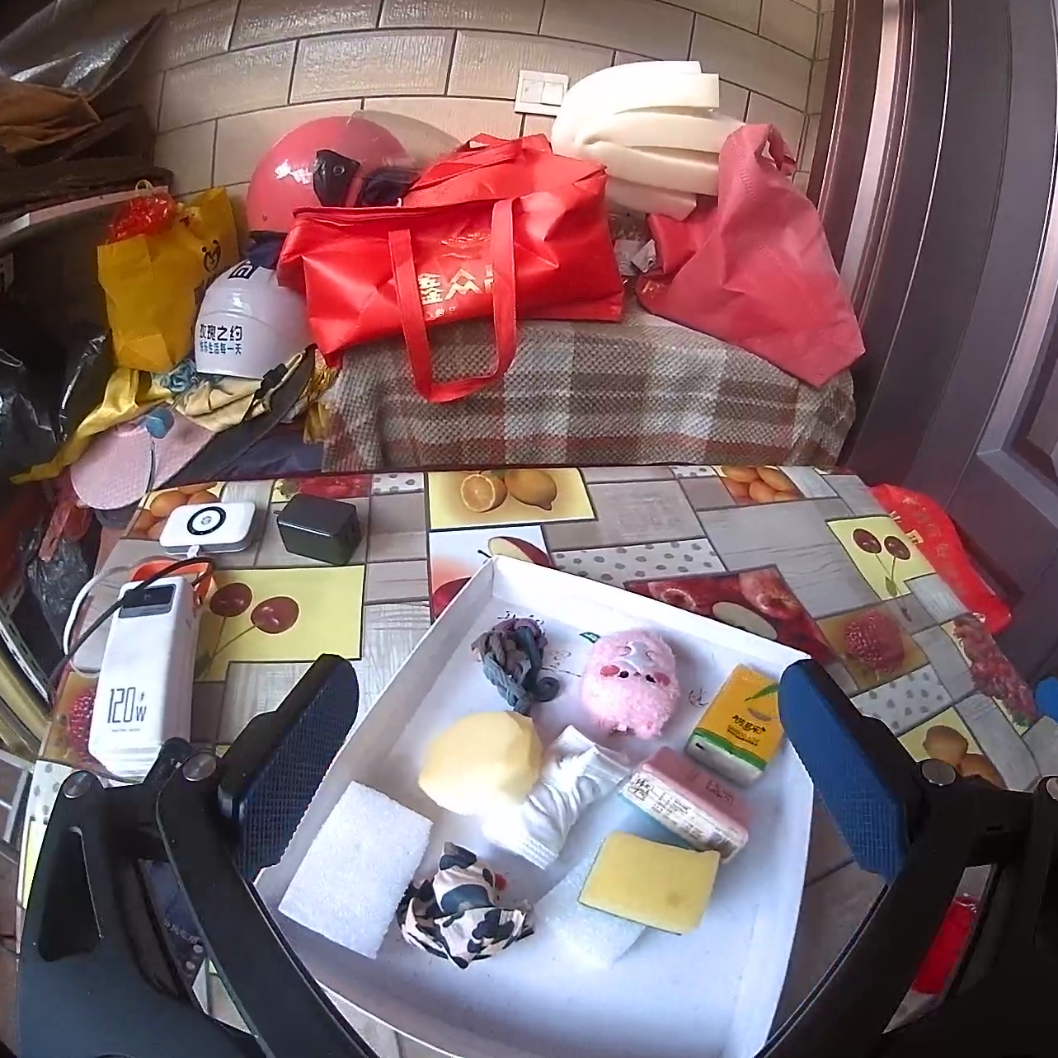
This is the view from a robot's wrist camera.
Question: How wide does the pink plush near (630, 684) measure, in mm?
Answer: 61

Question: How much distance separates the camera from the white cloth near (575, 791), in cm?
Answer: 24.8

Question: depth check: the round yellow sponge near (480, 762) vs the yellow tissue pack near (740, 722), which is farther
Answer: yellow tissue pack

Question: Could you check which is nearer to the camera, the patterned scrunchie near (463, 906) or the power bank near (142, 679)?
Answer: patterned scrunchie

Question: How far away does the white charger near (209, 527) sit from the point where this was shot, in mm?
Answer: 381

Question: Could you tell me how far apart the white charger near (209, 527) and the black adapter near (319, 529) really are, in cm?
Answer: 12.1

